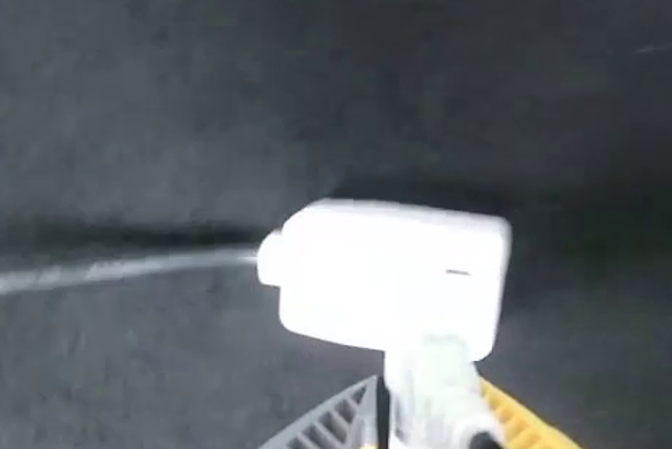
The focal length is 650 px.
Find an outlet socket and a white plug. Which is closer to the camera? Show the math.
Outlet socket: pixel (381, 282), depth ≈ 14.4 cm
White plug: pixel (433, 381), depth ≈ 12.0 cm
Comparison: 12.0 < 14.4
Answer: white plug
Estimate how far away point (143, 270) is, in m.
0.172
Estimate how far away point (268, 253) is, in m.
0.152
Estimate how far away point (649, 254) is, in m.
0.160
